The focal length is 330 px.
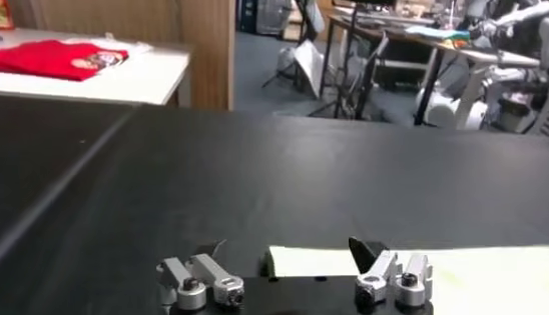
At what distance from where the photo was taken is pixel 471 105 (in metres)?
1.732

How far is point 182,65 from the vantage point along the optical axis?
915 mm

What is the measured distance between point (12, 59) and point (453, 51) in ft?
5.634

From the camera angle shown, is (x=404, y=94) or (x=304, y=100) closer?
(x=304, y=100)

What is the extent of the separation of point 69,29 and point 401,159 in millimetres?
1262

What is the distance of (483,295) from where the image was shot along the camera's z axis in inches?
10.81

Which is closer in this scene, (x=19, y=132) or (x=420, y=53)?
(x=19, y=132)

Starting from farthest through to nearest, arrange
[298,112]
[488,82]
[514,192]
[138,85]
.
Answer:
[298,112], [488,82], [138,85], [514,192]

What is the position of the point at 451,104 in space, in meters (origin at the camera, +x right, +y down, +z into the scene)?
(1.422, -0.425, 2.634)

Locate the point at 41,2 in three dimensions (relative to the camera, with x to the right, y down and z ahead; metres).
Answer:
(-0.801, -0.533, 1.145)

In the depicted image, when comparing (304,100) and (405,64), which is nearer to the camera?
(304,100)

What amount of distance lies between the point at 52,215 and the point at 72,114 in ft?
0.870

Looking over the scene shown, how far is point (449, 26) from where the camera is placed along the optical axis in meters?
1.976

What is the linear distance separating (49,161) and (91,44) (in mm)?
548

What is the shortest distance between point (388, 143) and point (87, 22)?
1.192 metres

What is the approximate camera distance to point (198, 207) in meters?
0.365

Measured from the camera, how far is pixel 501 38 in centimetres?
250.9

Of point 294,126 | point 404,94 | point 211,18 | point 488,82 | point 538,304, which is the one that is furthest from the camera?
point 404,94

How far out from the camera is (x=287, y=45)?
5514mm

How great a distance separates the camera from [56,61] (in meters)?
0.722

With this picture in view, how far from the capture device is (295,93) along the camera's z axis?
335.0cm

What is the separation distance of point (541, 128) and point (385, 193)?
1456 millimetres

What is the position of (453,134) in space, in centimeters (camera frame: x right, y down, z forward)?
(34.0, -4.4, 62.1)
